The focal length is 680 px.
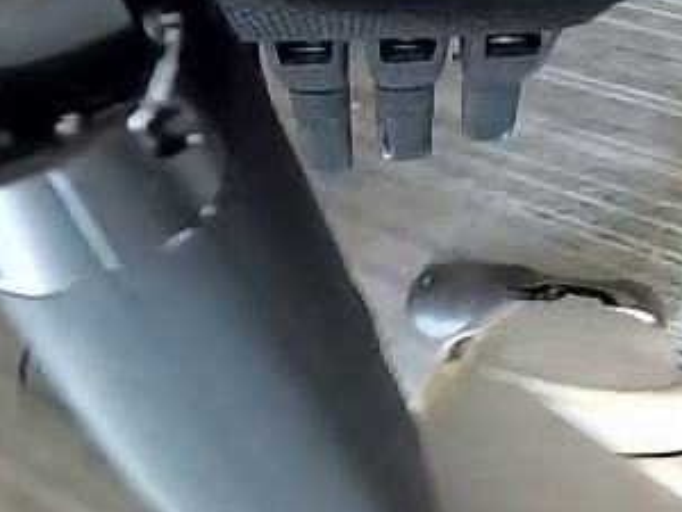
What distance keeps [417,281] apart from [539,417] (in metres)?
0.423

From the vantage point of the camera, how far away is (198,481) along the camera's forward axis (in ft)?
0.277

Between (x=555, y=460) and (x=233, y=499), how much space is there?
0.292ft

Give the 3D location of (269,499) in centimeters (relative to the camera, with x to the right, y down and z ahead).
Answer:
(-0.9, 3.1, 8.9)

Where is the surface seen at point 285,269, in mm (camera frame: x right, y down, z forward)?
(-6, 1, 78)

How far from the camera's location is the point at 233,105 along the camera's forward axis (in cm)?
6.9

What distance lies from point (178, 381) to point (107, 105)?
30mm

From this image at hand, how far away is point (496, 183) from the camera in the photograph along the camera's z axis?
0.578 metres

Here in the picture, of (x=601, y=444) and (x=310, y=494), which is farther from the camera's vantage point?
(x=601, y=444)

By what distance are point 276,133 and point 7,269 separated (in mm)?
32

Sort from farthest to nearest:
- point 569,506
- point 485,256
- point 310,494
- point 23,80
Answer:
point 485,256 → point 569,506 → point 310,494 → point 23,80

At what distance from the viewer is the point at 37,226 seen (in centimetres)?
6.3

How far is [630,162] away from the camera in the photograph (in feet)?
1.804

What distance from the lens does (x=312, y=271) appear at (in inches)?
3.24

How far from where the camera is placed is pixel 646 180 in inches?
21.51

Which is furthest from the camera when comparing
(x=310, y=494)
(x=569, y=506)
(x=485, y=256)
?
(x=485, y=256)

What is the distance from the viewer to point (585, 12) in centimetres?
7.2

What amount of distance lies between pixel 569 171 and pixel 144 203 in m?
0.543

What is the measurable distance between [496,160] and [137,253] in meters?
0.540

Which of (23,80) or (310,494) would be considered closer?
(23,80)

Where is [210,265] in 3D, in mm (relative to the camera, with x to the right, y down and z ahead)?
(-13, 1, 70)

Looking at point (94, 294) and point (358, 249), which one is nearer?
point (94, 294)

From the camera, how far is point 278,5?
0.072 metres
